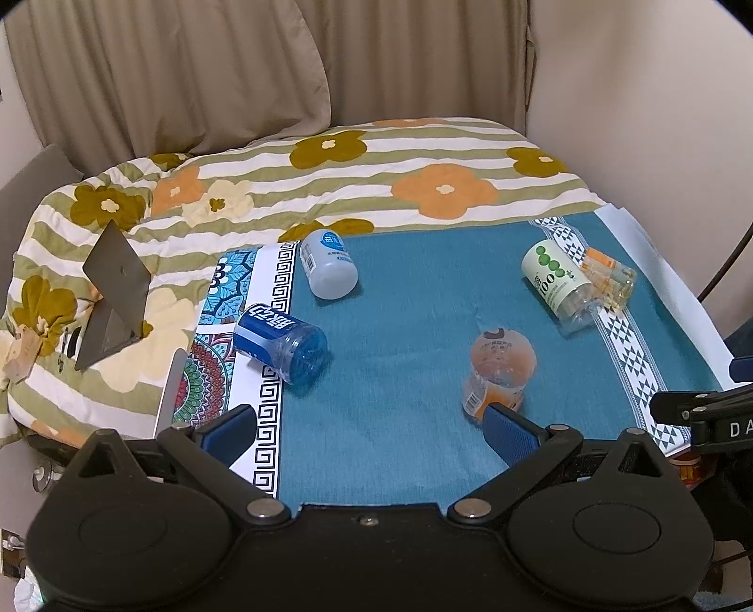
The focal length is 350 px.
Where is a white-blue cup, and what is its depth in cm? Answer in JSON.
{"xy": [330, 264], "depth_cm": 40.5}
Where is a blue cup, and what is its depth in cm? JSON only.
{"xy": [283, 344], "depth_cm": 33.8}
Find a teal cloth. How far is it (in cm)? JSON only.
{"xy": [400, 400], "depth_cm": 35.7}
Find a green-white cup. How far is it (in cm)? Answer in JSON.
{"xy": [560, 283], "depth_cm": 36.6}
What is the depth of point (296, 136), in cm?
122.2
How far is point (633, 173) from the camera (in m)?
0.796
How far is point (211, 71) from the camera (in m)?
1.020
